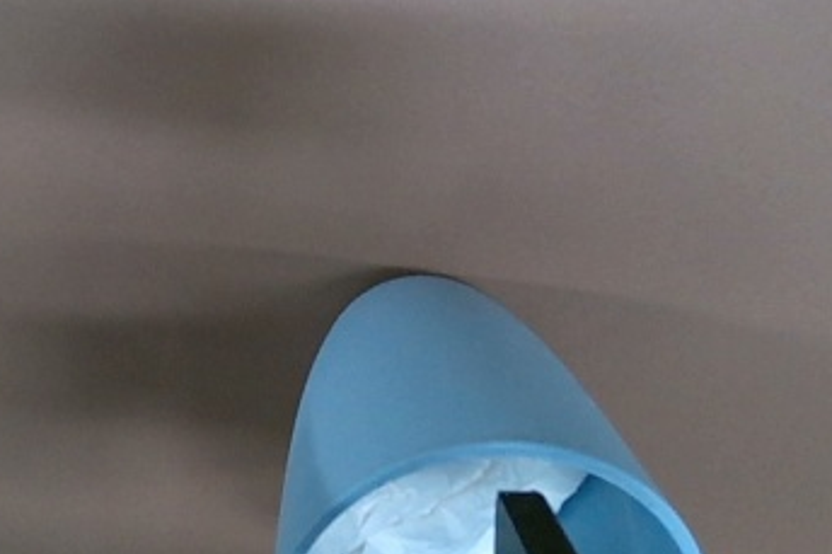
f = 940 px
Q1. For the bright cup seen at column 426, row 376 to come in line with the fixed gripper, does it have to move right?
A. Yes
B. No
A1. B

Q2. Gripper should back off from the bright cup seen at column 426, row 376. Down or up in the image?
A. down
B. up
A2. A

